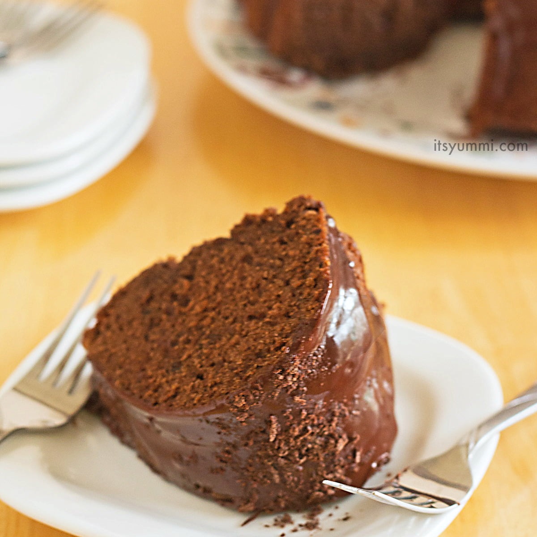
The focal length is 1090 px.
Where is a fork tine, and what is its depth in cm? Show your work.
Position in the image: (76, 343)
Edges: (56, 384), (112, 277)
Apparent span = √((112 − 56)² + (384 − 277)²) = 121 px
Physical span ≈ 4.2 cm
Distance = focal length × physical span ÷ apparent span = 1090 × 4.2 ÷ 121 = 37.8 cm
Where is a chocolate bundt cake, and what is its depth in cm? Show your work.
Position in the image: (251, 364)
Edges: (96, 388), (386, 343)
Apparent span = √((386 − 96)² + (388 − 343)²) = 293 px
Physical span ≈ 9.1 cm
Distance = focal length × physical span ÷ apparent span = 1090 × 9.1 ÷ 293 = 33.9 cm
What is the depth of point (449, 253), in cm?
48.0
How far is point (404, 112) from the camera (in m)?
0.550
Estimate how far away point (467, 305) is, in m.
0.448
